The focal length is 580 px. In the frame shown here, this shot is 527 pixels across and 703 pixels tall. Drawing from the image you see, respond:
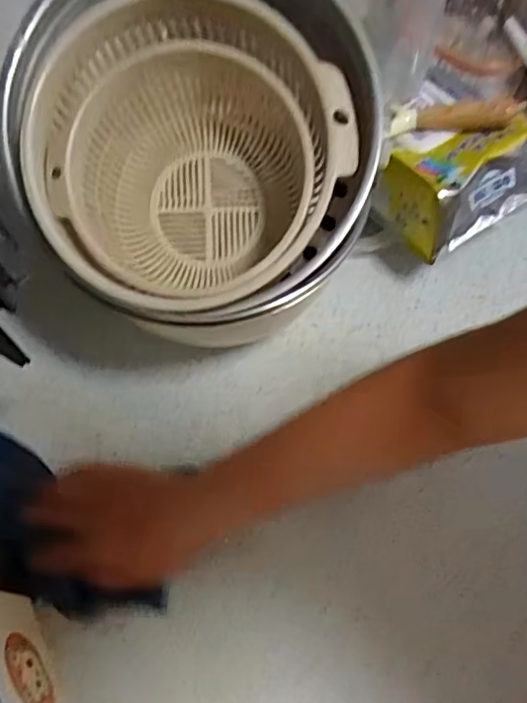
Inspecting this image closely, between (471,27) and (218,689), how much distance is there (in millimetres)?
653

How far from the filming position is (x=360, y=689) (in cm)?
40.2

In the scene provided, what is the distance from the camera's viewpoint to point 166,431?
51.4 centimetres

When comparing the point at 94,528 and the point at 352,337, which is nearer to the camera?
the point at 94,528

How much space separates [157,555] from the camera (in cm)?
43.5

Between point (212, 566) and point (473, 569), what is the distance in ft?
0.682

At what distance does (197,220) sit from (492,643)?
0.402m

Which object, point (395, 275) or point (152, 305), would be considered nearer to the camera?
point (152, 305)

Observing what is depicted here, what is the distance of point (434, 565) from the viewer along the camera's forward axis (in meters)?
0.436

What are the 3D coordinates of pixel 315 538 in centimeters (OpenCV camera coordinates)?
(4.2, 15.1, 44.9)

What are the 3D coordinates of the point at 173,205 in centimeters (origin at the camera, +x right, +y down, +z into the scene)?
(-6.7, -10.8, 49.7)

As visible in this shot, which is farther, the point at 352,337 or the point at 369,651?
the point at 352,337

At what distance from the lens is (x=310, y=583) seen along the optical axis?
436 mm

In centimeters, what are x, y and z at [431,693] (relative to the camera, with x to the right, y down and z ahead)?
(12.7, 26.0, 39.5)

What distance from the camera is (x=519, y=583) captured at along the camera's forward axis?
1.374 ft

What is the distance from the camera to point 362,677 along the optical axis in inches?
15.99

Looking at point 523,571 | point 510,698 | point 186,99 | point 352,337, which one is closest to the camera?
point 510,698

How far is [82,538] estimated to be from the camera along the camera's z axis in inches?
17.25

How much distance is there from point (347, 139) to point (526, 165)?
0.683 feet

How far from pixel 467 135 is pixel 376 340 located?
0.187 m

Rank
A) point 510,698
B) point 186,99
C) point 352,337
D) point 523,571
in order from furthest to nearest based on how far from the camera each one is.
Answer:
1. point 352,337
2. point 186,99
3. point 523,571
4. point 510,698

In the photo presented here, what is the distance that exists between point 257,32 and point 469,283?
27.8cm

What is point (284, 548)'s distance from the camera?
445 mm
